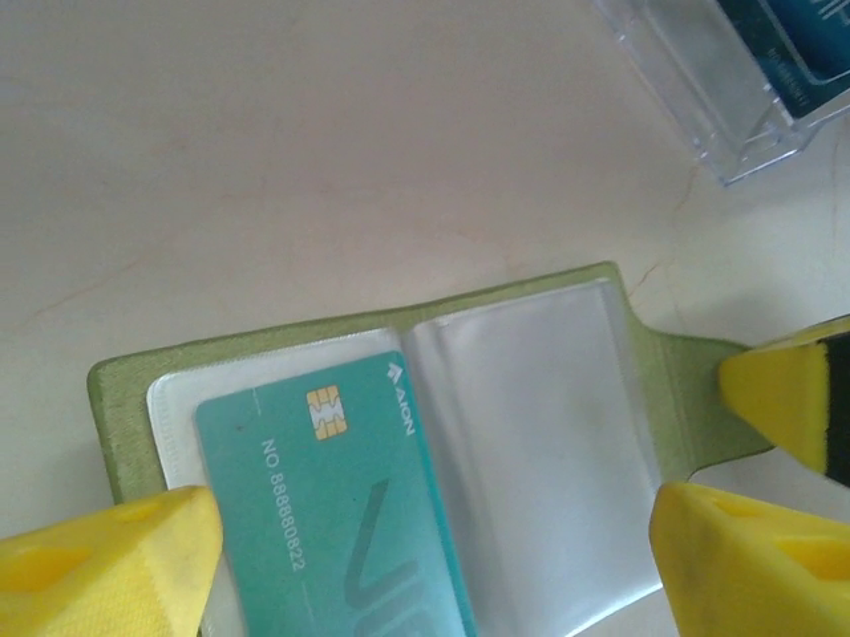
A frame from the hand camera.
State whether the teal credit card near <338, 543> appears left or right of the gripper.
left
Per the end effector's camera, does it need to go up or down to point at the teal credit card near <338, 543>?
down
